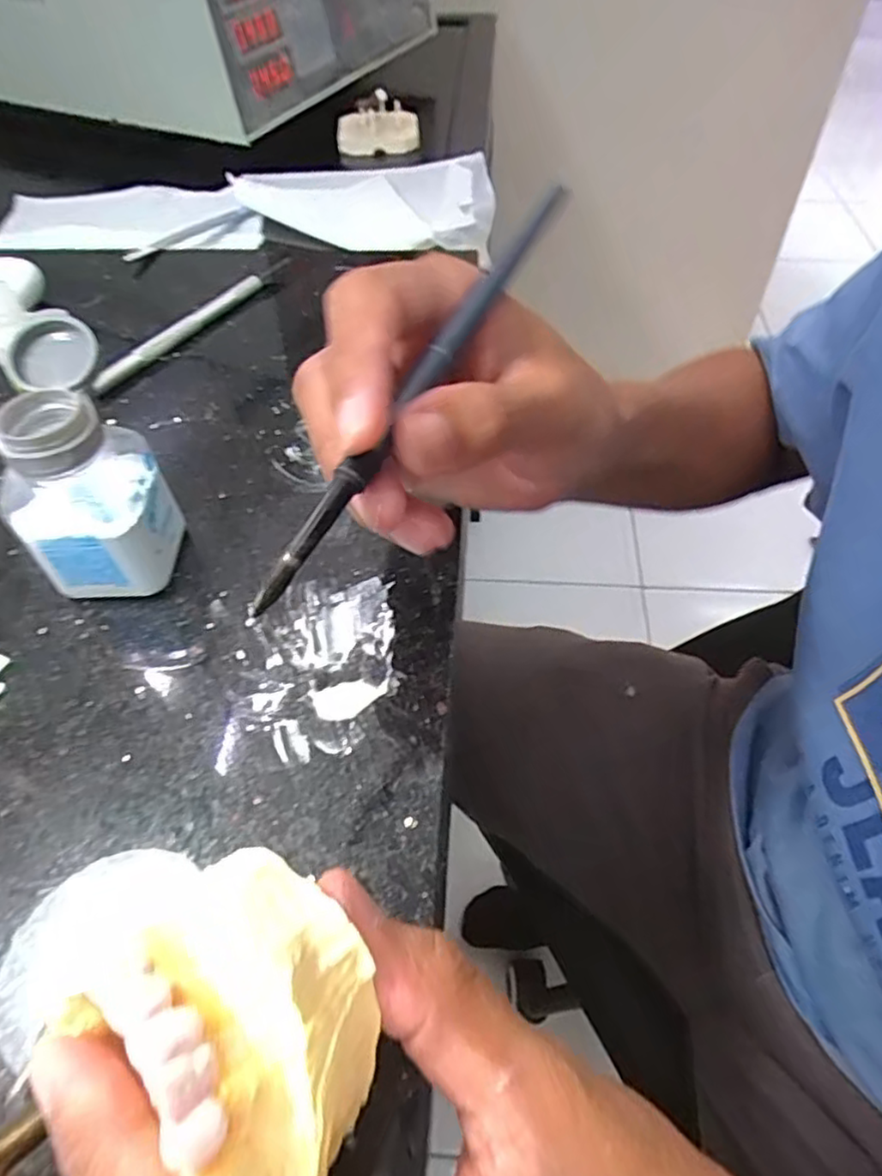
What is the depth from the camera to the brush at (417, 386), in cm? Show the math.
Edges: (567, 189), (250, 616)
Physical size across the view ≈ 13.9 cm
Apparent size = √((567 - 250)² + (616 - 189)²) = 532 px
Focal length ≈ 670 px
Depth = focal length × physical size / apparent size = 670 × 13.9 / 532 = 17.5 cm
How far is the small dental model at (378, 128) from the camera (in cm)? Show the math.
Edges: (336, 130), (420, 129)
Physical size across the view ≈ 7.0 cm
Apparent size = √((420 - 336)² + (130 - 129)²) = 84 px
Depth = focal length × physical size / apparent size = 670 × 7.0 / 84 = 55.8 cm
